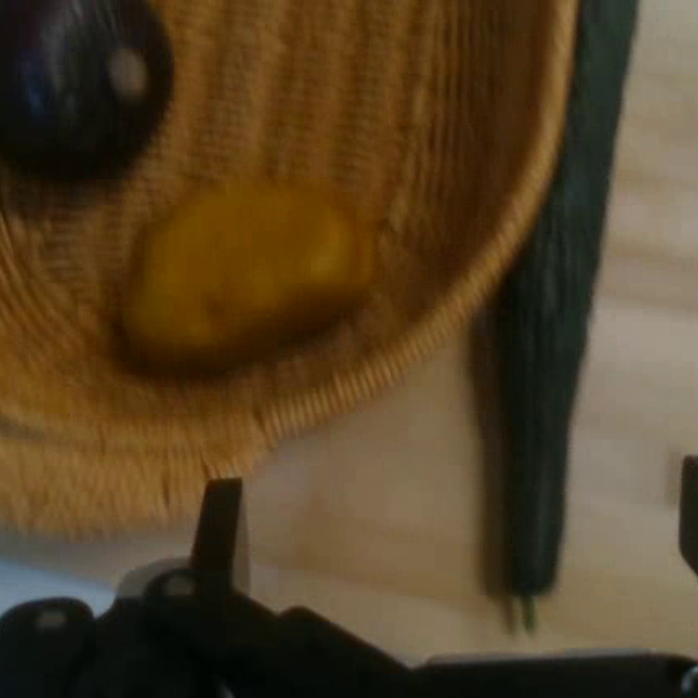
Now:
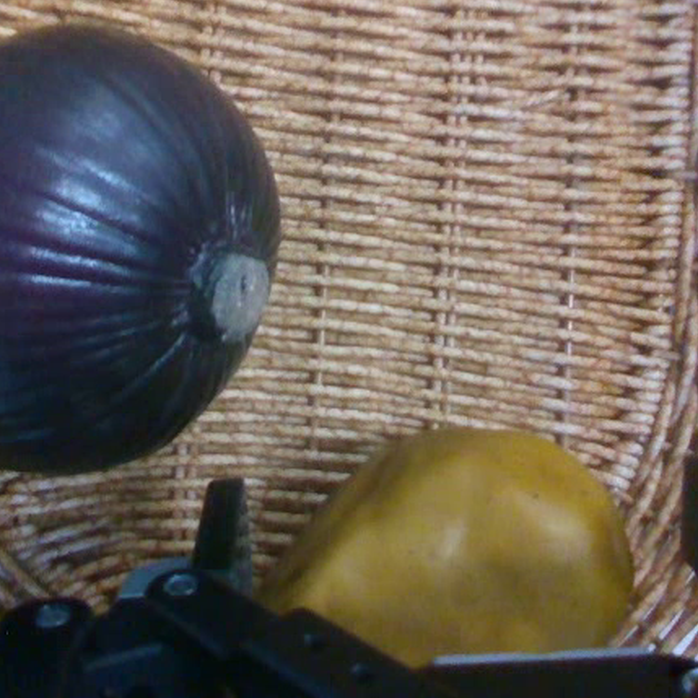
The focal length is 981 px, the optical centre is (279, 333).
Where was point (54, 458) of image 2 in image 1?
[30, 145]
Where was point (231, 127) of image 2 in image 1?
[136, 2]
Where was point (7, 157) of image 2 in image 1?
out of view
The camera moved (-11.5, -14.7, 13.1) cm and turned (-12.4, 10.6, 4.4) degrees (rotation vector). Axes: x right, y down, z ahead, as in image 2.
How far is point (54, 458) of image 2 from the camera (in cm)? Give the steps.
Same point in image 1: (30, 145)
Lens distortion: small
Corrected for the turn = (30, 145) rotated by (12.4, -10.6, -4.4) degrees = (-227, -81)
Shift in y = -81 - 458 = -539 px
Pixels from centre = -81 - 333 = -414 px
Depth = (focal length × move down - pixels from centre × move ahead) / shift = (981 × (-14.7) - (-414) × 13.1) / (-539) = (-14420.7 - (-5423.4)) / (-539) = -8997.3 / (-539) = 16.7 cm
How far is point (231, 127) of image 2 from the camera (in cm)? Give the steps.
Same point in image 1: (136, 2)
Lens distortion: small
Corrected for the turn = (136, 2) rotated by (12.4, -10.6, -4.4) degrees = (-123, -261)
Shift in y = -261 - 127 = -388 px
Pixels from centre = -261 - 333 = -594 px
Depth = (focal length × move down - pixels from centre × move ahead) / shift = (981 × (-14.7) - (-594) × 13.1) / (-388) = (-14420.7 - (-7781.4)) / (-388) = -6639.3 / (-388) = 17.1 cm
